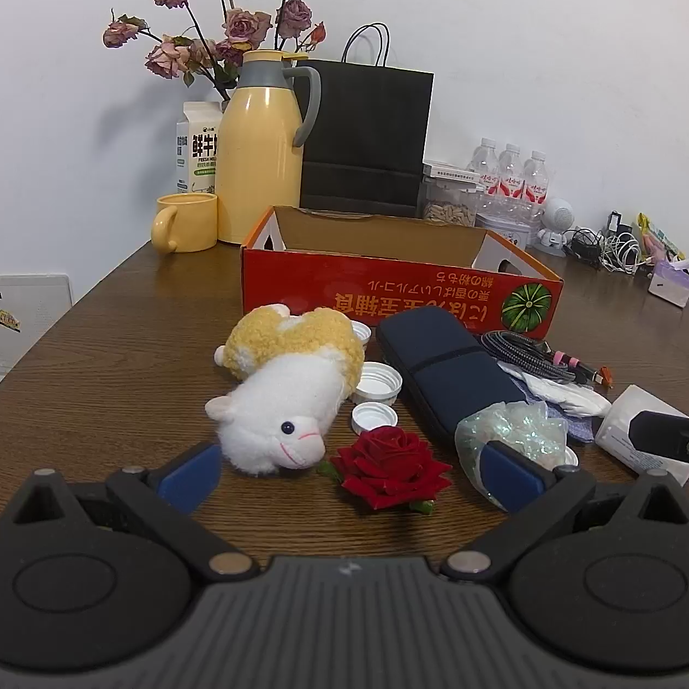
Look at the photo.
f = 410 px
Q1. Planning a pinch grasp: is the red fabric rose narrower than the 8 centimetres finger gap?
A1. yep

Q2. what depth is the red fabric rose at
No need to be exact. Say it as you would aloud.
A2. twenty centimetres

Q3. distance from camera to the red cardboard box? No need to be exact. Say it as you would aloud.
A3. thirty-six centimetres

